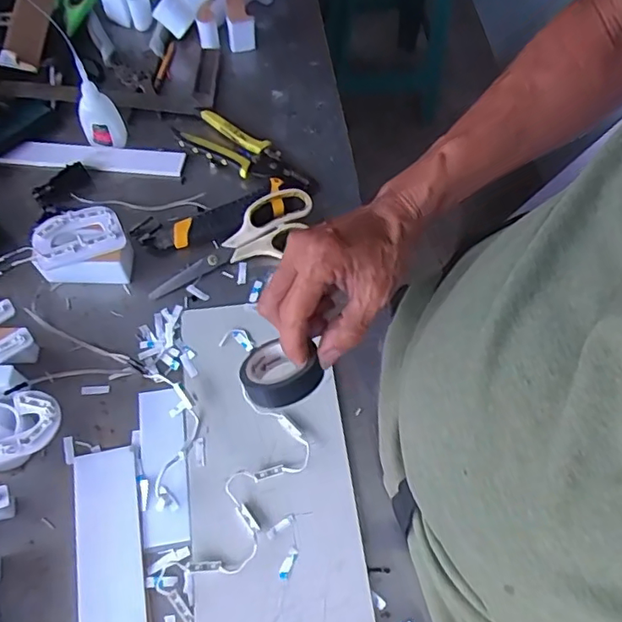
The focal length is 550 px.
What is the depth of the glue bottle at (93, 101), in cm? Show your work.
Edge pixels: (69, 39), (117, 147)
True span ≈ 12.7 cm
Span in the image = √((117 − 69)² + (147 − 39)²) = 118 px
Depth = focal length × true span / span in the image = 550 × 12.7 / 118 = 59.2 cm
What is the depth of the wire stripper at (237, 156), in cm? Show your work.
Edge pixels: (187, 132), (312, 193)
True span ≈ 15.7 cm
Span in the image = √((312 − 187)² + (193 − 132)²) = 139 px
Depth = focal length × true span / span in the image = 550 × 15.7 / 139 = 62.1 cm
